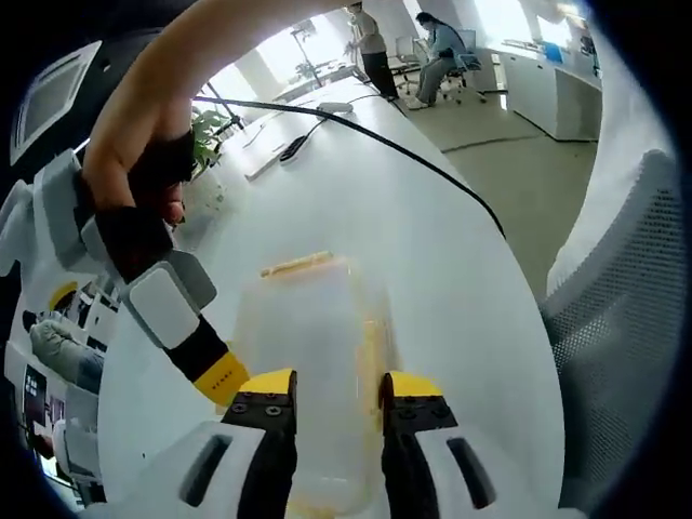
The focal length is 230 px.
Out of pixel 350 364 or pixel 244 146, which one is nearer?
pixel 350 364

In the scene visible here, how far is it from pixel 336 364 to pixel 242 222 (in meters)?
0.36

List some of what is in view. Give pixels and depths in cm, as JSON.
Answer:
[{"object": "container", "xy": [314, 368], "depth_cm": 20.4}, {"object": "white worktop", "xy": [433, 281], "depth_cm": 20.6}]

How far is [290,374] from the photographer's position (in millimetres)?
102

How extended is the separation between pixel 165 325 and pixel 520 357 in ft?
0.76

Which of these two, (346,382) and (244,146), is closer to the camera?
(346,382)

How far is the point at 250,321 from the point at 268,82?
13.432ft

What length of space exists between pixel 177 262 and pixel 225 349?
0.166 feet

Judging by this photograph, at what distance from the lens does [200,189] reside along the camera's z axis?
0.43 metres

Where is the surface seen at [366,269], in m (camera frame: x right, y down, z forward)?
(0.025, 0.003, 0.245)

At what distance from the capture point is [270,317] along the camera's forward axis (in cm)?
26.0

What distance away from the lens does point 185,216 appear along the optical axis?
0.46 meters

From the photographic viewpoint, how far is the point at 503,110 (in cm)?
171.0

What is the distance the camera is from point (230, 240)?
415 millimetres

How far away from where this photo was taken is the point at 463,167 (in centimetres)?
145.2

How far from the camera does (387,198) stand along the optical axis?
295 millimetres

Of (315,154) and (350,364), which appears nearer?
(350,364)

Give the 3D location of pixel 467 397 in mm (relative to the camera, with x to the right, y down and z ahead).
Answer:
(97, 101, 137)
